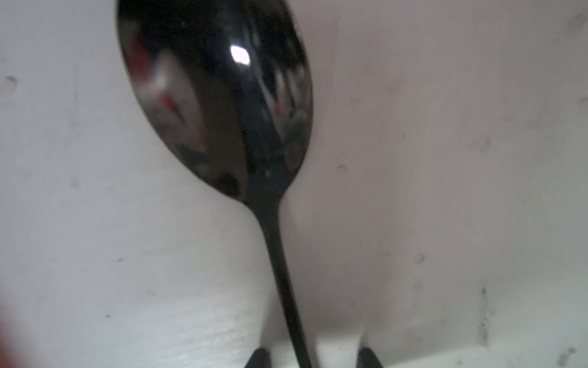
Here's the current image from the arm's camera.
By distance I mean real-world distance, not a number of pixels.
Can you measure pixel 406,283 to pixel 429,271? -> 0.8 centimetres
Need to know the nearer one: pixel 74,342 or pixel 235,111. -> Pixel 235,111
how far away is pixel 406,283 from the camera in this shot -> 8.5 centimetres
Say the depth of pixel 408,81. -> 7.3 centimetres
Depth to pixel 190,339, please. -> 9.2 centimetres
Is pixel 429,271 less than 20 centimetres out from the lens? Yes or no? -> Yes
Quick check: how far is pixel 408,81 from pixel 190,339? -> 9.9 centimetres
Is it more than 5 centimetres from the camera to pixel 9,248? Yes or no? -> Yes
